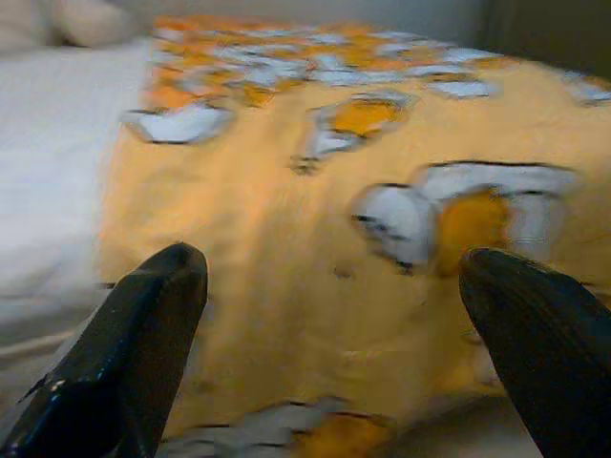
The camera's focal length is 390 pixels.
farther of the spot at (x=257, y=321) and the spot at (x=525, y=122) = the spot at (x=525, y=122)
the spot at (x=29, y=305) z-depth = 14 in
viewer distance to the spot at (x=356, y=381) = 18 in
